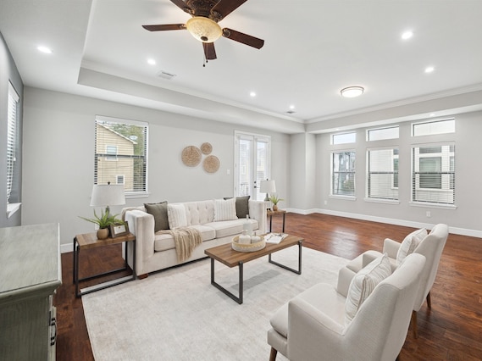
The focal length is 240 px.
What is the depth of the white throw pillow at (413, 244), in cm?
189.8
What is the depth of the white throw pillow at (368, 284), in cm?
124.5
